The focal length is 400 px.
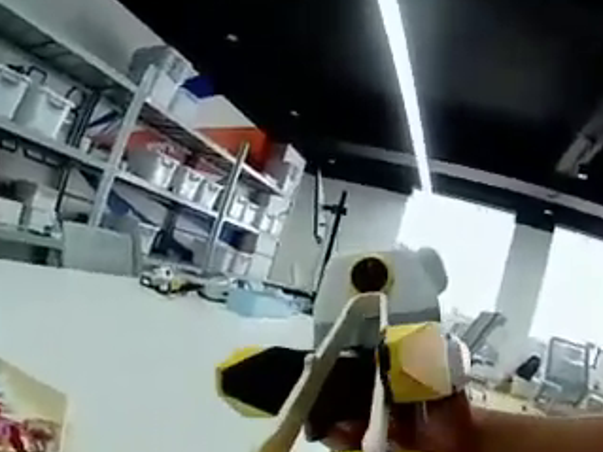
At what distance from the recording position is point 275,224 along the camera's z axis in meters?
5.34

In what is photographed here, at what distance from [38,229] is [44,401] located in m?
2.42

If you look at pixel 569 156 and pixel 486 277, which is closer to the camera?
pixel 569 156

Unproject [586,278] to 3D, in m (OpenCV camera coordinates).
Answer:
(4.059, 0.666, 4.630)

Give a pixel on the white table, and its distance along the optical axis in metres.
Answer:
(138, 390), 0.498 metres

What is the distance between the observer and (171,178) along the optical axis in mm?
3297

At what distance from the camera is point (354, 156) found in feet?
18.50

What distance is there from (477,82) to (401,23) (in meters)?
1.20

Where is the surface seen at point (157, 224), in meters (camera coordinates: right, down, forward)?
(-1.384, -0.047, 3.670)

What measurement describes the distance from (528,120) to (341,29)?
1950mm

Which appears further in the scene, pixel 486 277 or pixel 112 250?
pixel 486 277

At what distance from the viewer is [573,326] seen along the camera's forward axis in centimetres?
451.3

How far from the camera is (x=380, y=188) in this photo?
6.08 m

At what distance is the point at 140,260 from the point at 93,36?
6.830 ft

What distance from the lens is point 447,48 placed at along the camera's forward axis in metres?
2.80

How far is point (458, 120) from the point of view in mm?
3827

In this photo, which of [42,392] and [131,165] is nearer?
[42,392]

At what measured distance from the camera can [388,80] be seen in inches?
139.28
